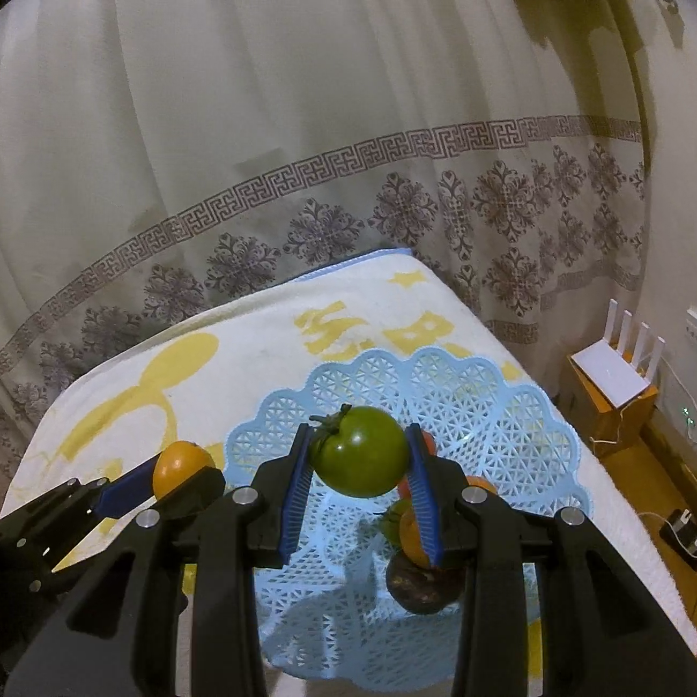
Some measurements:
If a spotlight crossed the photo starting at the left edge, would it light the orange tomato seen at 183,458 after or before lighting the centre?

Before

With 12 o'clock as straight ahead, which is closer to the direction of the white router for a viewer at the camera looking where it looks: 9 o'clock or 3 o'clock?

3 o'clock

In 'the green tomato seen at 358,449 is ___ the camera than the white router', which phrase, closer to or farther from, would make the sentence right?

Closer to

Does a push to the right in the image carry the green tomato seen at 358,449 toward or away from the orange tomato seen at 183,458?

Away from

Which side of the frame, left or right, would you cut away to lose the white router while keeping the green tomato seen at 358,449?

Right

